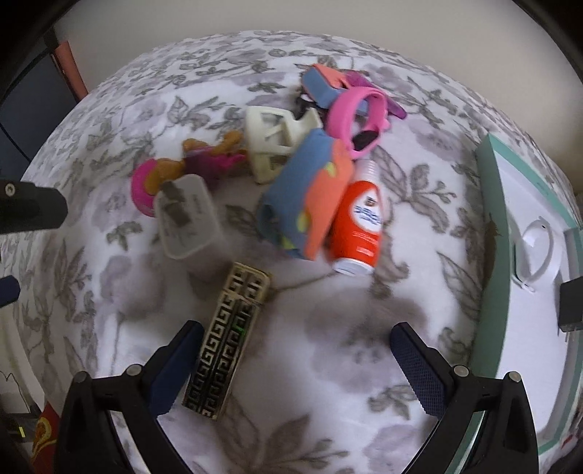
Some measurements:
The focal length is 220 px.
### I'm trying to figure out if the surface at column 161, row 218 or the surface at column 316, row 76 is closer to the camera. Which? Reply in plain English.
In the depth comparison of the surface at column 161, row 218 and the surface at column 316, row 76, the closer one is the surface at column 161, row 218.

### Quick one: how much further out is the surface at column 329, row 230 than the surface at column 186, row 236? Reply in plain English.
The camera's distance to the surface at column 329, row 230 is greater than its distance to the surface at column 186, row 236 by 4.3 cm.

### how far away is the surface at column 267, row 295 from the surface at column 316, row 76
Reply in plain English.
Taking depth into account, the surface at column 316, row 76 and the surface at column 267, row 295 are 14.9 cm apart.

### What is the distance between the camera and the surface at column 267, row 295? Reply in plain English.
The distance between the camera and the surface at column 267, row 295 comes out to 11.9 cm.

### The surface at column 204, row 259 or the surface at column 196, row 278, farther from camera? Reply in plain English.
Measured from the camera, the farther of the surface at column 204, row 259 and the surface at column 196, row 278 is the surface at column 196, row 278.

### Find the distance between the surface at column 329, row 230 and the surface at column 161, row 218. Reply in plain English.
The real-world distance between the surface at column 329, row 230 and the surface at column 161, row 218 is approximately 9.0 cm.

